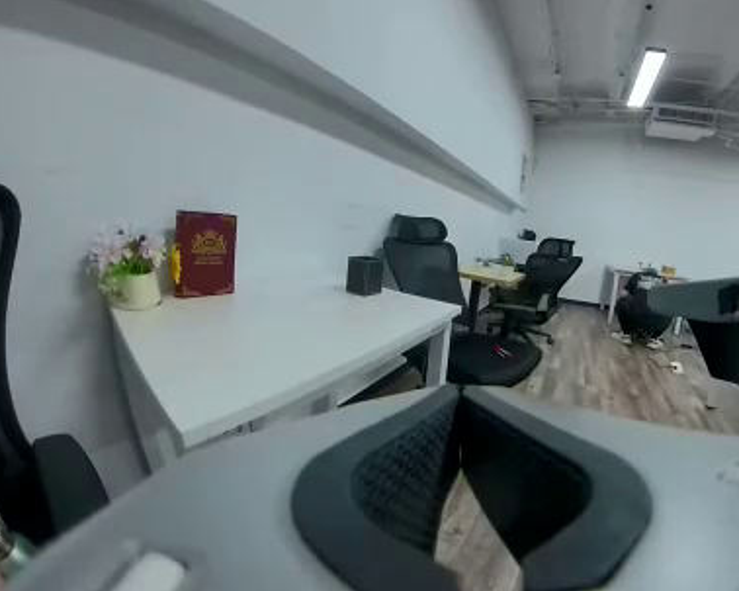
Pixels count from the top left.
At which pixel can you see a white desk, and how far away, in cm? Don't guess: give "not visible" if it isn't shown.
(284,337), 61.6 centimeters
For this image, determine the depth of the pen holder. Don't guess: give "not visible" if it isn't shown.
The depth is 95.4 centimeters.
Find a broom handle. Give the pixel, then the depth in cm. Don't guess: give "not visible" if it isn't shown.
not visible
